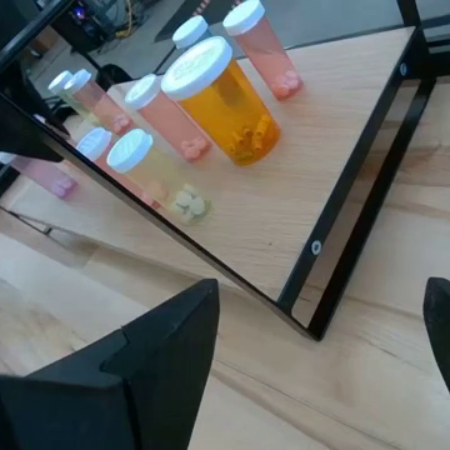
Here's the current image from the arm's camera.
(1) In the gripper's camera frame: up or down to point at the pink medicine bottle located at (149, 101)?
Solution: up
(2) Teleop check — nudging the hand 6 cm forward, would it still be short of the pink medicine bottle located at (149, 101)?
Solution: yep
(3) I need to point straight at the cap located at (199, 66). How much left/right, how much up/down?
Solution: 4.9 cm to the left, 5.7 cm up
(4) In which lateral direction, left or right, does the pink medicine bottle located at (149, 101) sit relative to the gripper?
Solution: left
